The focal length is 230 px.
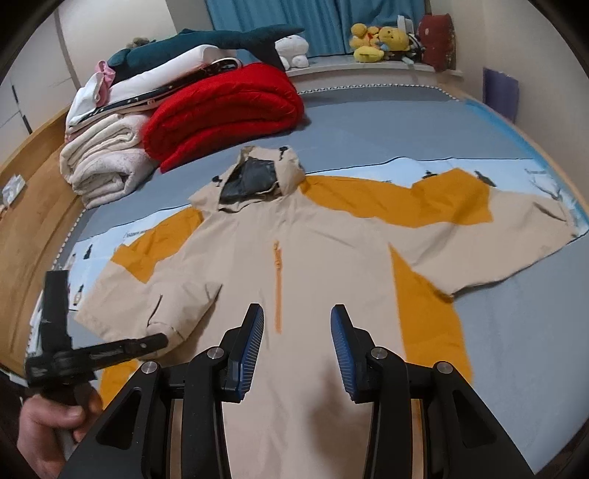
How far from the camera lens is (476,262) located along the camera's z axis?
0.863ft

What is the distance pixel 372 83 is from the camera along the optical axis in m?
0.88

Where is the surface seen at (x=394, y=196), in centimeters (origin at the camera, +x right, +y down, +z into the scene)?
(18.6, -10.2, 39.1)

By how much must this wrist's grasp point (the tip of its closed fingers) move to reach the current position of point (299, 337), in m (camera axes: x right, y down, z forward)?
(0.003, 0.074, 0.145)

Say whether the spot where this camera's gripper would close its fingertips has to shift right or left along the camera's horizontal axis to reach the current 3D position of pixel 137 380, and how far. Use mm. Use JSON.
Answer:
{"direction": "left", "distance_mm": 56}

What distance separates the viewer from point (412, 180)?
16.31 inches

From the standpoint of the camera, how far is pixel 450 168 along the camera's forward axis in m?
0.42

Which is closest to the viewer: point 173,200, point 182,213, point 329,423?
point 329,423

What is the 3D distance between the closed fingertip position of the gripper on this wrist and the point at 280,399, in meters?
0.17

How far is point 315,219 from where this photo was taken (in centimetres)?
39.5

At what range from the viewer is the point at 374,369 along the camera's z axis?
0.236ft

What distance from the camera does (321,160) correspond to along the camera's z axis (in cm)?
52.5

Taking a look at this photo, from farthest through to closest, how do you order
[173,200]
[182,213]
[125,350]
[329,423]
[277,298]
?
[173,200]
[182,213]
[277,298]
[329,423]
[125,350]

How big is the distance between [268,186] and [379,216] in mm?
218

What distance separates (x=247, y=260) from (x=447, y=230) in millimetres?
326

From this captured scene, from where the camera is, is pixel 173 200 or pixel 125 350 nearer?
pixel 125 350

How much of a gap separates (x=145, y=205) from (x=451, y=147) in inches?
36.86

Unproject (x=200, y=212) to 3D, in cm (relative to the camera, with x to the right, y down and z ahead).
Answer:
(-20.4, -8.1, 45.0)

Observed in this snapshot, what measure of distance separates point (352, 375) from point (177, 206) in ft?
2.01

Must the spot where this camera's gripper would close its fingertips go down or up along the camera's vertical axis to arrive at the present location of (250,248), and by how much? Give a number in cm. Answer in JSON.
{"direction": "up", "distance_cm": 4.0}

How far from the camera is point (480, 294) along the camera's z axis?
9.76 inches

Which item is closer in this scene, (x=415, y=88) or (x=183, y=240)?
(x=183, y=240)

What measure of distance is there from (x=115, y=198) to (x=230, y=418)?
94.7 cm

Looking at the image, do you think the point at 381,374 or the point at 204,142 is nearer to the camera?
the point at 381,374

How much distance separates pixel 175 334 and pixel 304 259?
0.723 feet

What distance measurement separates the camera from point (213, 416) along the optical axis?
1.89 inches

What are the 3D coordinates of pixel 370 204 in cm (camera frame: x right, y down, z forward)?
(13.3, -8.3, 38.8)
